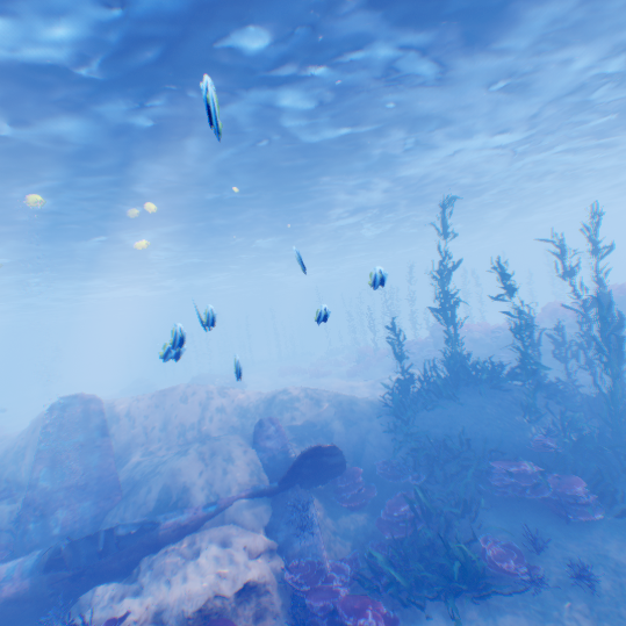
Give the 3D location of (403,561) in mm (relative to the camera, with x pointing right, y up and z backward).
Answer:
(2165, -5927, -8818)

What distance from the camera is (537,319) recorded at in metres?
22.8

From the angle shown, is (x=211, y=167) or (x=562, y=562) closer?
(x=562, y=562)

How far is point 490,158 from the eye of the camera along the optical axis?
2144cm

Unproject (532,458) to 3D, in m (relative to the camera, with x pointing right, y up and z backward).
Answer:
(6.29, -4.16, -10.54)

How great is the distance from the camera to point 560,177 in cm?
2812

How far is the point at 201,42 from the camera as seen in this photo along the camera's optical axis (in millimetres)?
9422

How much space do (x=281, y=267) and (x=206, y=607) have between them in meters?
47.4

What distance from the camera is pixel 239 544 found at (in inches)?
343

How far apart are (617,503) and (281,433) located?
884 centimetres

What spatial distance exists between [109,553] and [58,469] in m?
4.14

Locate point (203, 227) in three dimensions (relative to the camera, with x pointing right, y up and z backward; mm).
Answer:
(-7573, 5970, -25969)

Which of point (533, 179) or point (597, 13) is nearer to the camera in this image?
point (597, 13)

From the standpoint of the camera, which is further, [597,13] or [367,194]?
[367,194]

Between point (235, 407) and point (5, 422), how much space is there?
3497 centimetres

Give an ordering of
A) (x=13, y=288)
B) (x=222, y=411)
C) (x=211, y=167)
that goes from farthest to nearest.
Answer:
1. (x=13, y=288)
2. (x=211, y=167)
3. (x=222, y=411)

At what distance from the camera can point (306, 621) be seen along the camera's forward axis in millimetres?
7652

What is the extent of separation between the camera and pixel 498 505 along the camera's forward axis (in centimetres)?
970

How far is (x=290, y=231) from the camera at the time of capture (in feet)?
104

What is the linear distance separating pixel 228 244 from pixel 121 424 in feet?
66.4

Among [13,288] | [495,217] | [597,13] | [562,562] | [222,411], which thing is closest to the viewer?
[562,562]

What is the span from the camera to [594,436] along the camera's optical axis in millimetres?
10385

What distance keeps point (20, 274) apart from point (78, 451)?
26223mm
